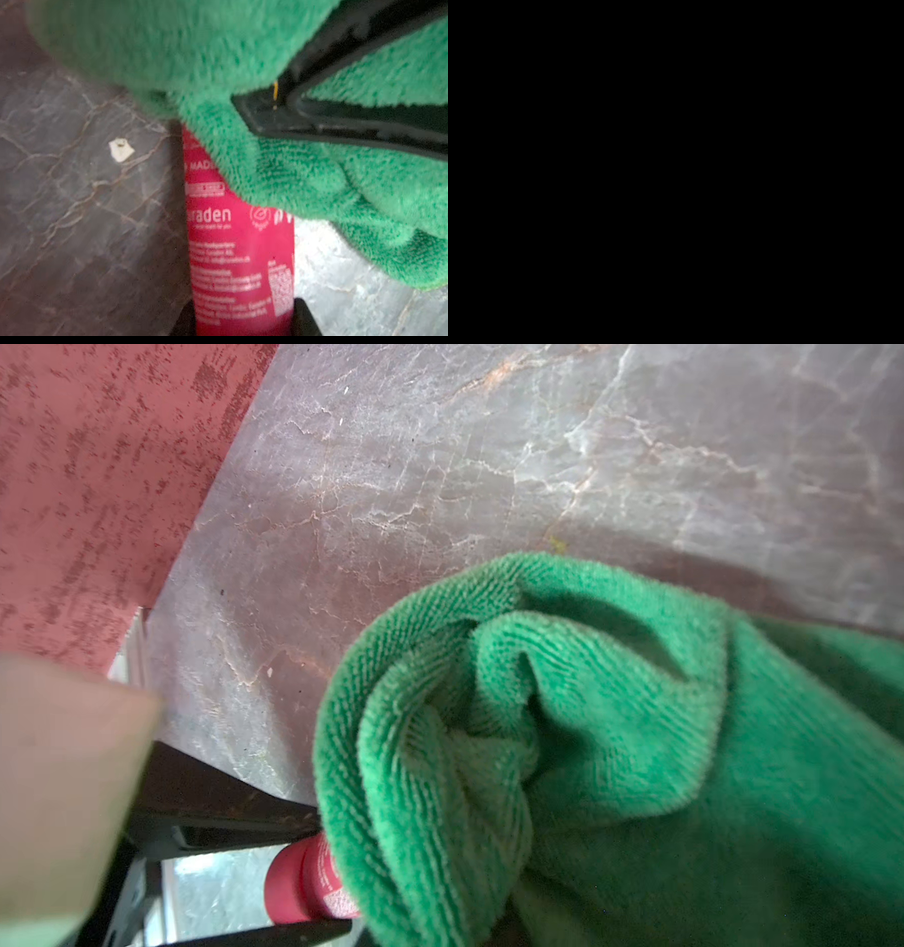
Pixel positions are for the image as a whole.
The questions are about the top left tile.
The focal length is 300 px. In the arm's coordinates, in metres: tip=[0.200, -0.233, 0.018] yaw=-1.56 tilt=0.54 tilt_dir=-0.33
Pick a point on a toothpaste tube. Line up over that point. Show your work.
Toothpaste tube: pixel (239, 259)
Spot straight below the gripper: (245, 315)
Error right in the picture ≈ -0.006 m
Error up in the picture ≈ 0.023 m
Picture right, in the arm's axes = (cos(yaw), sin(yaw)) = (cos(-1.56), sin(-1.56)) = (0.011, -1.000)
Picture up, in the arm's axes = (-sin(yaw), cos(yaw)) = (1.000, 0.011)
Move = error right × picture right + error up × picture up = -0.006 × (0.011, -1.000) + 0.023 × (1.000, 0.011) = (0.023, 0.006) m
Goal = tip + move = (0.200, -0.233) + (0.023, 0.006) = (0.223, -0.227) m
Distance to move = √(0.023² + 0.006²) = 0.024 m
Lined up before the move (within 0.02 m)? 0.024 ≥ 0.02, so no
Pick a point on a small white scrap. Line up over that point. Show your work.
Small white scrap: pixel (121, 151)
Spot straight below the gripper: (245, 315)
Error right in the picture ≈ -0.039 m
Error up in the picture ≈ 0.049 m
Picture right, in the arm's axes = (cos(yaw), sin(yaw)) = (cos(-1.56), sin(-1.56)) = (0.011, -1.000)
Picture up, in the arm's axes = (-sin(yaw), cos(yaw)) = (1.000, 0.011)
Move = error right × picture right + error up × picture up = -0.039 × (0.011, -1.000) + 0.049 × (1.000, 0.011) = (0.049, 0.040) m
Goal = tip + move = (0.200, -0.233) + (0.049, 0.040) = (0.249, -0.193) m
Distance to move = √(0.049² + 0.040²) = 0.063 m
Lined up before the move (within 0.02 m)? 0.063 ≥ 0.02, so no
